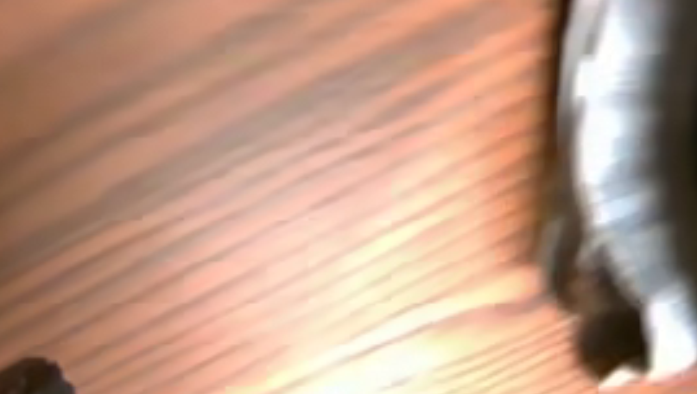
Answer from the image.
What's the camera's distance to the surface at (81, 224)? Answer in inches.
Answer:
Approx. 6.7 in.
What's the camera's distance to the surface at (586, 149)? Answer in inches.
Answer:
Approx. 7.7 in.
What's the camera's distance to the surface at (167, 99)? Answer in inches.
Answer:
Approx. 6.4 in.
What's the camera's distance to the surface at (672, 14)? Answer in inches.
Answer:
Approx. 7.2 in.
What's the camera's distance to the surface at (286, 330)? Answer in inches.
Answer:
Approx. 7.9 in.
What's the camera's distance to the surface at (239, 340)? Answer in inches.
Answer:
Approx. 7.8 in.
